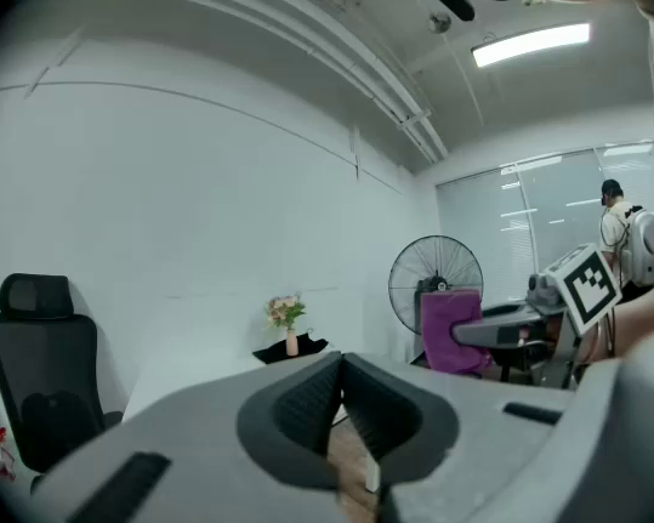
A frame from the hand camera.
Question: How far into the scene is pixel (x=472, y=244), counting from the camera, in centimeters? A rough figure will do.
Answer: 191 cm.

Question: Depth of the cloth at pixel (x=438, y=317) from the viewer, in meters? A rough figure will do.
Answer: 0.19 m.

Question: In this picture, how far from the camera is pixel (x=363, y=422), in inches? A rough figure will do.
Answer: 3 in.

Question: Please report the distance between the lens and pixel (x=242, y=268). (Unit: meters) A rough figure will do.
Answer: 0.91 m.

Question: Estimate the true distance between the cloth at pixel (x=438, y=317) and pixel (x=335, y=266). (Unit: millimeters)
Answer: 1127 mm.

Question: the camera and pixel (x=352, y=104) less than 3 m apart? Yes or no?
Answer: Yes.

